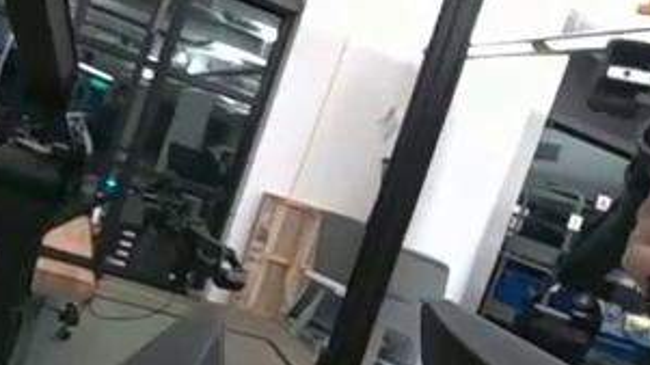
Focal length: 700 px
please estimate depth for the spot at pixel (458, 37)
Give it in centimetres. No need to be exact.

79 centimetres

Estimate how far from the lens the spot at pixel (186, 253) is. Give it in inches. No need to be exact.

84 inches

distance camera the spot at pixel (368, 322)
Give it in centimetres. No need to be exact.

79 centimetres

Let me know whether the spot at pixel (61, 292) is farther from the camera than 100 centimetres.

yes

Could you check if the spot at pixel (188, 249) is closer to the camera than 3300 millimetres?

yes

